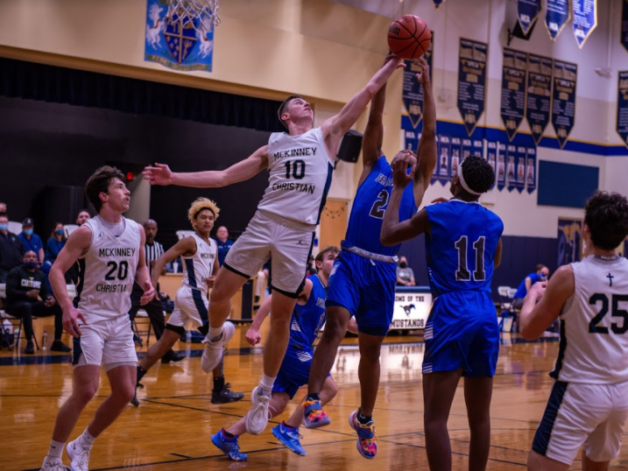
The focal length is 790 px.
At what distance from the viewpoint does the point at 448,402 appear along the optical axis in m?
4.15

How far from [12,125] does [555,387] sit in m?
18.6

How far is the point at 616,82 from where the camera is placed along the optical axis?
2495 cm

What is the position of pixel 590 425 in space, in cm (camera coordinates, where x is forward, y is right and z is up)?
(347, 122, -84)

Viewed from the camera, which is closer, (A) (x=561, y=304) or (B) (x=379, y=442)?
(A) (x=561, y=304)

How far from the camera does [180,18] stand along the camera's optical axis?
15.2 metres

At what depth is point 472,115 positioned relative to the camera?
2196cm

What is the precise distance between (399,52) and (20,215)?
16.3 m

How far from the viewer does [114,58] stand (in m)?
15.5

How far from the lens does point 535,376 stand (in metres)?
11.0

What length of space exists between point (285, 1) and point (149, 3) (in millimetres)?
3456

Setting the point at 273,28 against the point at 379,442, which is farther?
the point at 273,28

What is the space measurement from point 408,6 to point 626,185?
31.1 ft

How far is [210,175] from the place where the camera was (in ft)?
17.8

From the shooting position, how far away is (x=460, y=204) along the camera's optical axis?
432cm

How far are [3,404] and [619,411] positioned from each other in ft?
19.2

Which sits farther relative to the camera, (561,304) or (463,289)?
(463,289)

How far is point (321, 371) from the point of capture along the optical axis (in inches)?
204

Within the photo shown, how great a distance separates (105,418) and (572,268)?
2.97 m

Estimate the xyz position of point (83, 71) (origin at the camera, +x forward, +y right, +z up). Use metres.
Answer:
(15.70, -4.56, 3.25)

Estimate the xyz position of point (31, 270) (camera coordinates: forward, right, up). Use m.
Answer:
(11.45, -4.07, -0.50)

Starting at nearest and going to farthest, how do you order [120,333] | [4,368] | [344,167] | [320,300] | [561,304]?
[561,304]
[120,333]
[320,300]
[4,368]
[344,167]

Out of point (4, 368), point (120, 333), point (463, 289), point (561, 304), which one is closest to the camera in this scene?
point (561, 304)
